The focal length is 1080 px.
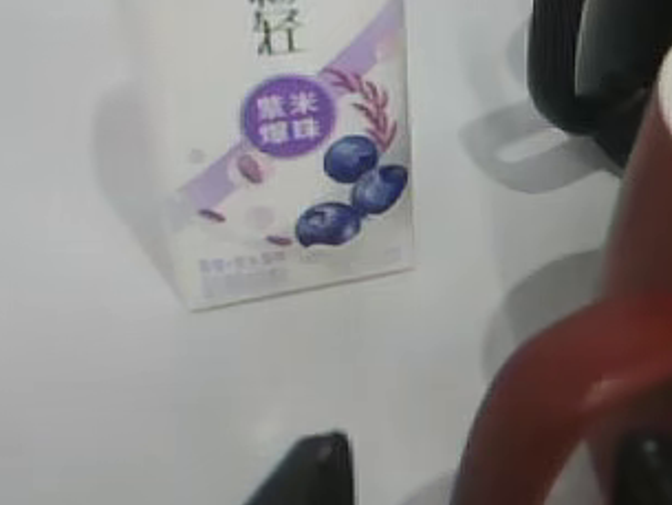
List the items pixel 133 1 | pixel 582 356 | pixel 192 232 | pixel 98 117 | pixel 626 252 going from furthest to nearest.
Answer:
pixel 98 117, pixel 192 232, pixel 133 1, pixel 626 252, pixel 582 356

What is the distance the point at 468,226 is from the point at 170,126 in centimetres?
8.3

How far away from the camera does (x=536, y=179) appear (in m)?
0.280

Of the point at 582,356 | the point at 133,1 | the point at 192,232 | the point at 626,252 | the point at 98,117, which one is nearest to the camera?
the point at 582,356

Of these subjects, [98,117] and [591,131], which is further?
[98,117]

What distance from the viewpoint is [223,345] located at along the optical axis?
0.239 meters

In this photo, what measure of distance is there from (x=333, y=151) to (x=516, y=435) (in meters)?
0.102

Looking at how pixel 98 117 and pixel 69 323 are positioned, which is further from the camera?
pixel 98 117

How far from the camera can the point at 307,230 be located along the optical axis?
0.779 feet

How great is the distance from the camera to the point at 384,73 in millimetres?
220

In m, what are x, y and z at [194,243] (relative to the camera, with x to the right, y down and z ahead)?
(-0.030, -0.002, 0.236)

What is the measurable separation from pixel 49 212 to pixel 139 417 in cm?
7.8

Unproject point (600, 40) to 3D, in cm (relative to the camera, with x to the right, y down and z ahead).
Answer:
(6.5, -5.3, 26.2)

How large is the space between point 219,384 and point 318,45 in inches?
2.88

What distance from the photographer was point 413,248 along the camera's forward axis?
252mm

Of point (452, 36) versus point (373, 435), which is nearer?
point (373, 435)

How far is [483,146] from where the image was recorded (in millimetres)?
294

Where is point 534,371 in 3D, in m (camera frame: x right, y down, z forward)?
(0.026, 0.016, 0.140)

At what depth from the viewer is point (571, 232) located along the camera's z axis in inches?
10.31

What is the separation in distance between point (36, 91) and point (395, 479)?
181mm

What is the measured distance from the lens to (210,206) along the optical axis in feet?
0.755

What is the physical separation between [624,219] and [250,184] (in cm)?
8.9

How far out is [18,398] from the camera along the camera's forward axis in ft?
0.760
